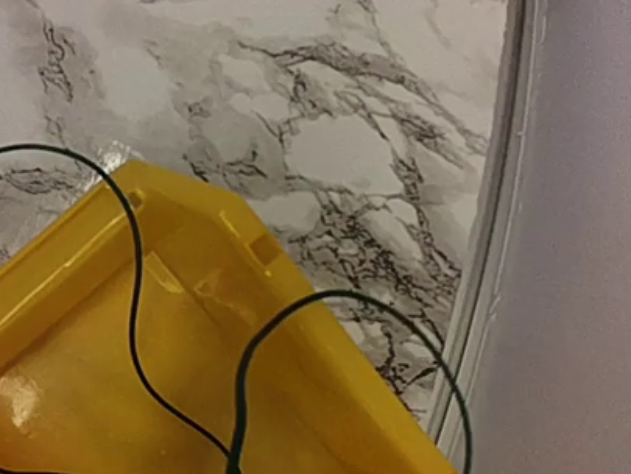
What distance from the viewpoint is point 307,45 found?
0.25 m

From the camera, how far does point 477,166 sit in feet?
0.90

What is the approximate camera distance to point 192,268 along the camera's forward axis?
0.18 metres

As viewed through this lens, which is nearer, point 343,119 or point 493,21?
point 343,119

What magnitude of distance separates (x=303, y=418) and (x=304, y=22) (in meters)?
0.19

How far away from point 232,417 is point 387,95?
168 mm

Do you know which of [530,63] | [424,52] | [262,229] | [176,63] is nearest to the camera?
[262,229]

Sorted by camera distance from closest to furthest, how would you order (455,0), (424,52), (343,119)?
(343,119), (424,52), (455,0)

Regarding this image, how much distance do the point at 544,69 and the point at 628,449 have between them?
279 mm

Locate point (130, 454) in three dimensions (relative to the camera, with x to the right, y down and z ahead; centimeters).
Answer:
(-6.8, 8.1, 18.1)

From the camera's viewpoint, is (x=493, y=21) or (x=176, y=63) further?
(x=493, y=21)

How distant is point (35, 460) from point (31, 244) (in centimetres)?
8.3

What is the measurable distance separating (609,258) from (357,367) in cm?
17.3

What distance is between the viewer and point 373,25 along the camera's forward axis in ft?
0.89

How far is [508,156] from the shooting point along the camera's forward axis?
344 mm

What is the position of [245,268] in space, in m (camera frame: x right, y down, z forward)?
(-0.019, 0.009, 0.147)

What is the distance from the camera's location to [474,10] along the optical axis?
30.5cm

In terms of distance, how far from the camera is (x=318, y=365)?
5.79 inches

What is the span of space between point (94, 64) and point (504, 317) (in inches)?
10.17

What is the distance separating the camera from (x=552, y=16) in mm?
378

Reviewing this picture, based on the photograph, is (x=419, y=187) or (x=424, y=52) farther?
(x=424, y=52)

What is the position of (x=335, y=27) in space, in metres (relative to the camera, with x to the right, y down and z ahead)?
(0.012, -0.107, 0.262)

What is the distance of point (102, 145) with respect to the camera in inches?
8.13
